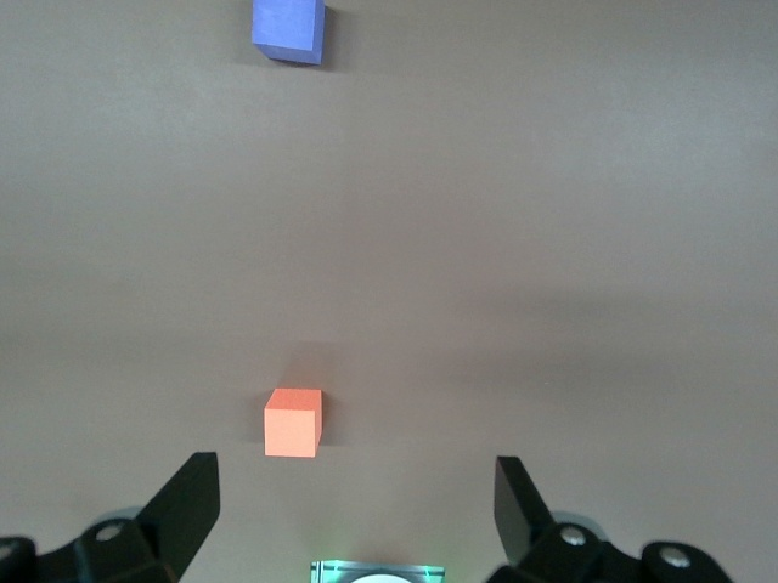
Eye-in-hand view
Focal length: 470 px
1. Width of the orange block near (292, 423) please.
2.7 in
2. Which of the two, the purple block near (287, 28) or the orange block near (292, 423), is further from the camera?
the orange block
